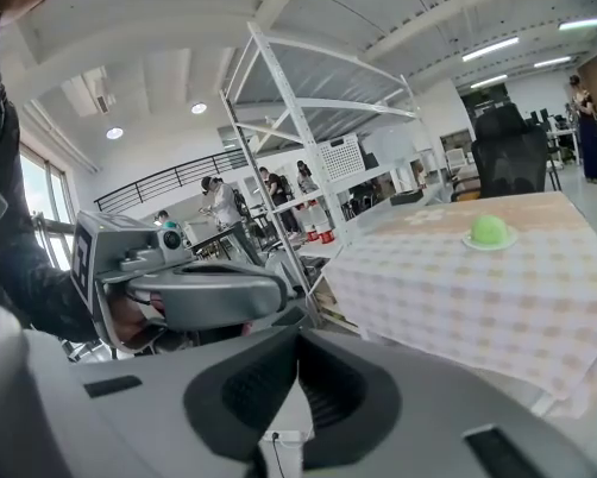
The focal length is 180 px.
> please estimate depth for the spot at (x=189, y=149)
516 centimeters.
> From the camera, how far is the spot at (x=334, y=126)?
124 centimeters.
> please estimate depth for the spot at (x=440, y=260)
39 centimeters.
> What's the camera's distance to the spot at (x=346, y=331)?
119 centimeters.
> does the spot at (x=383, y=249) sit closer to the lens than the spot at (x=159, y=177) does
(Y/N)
Y.
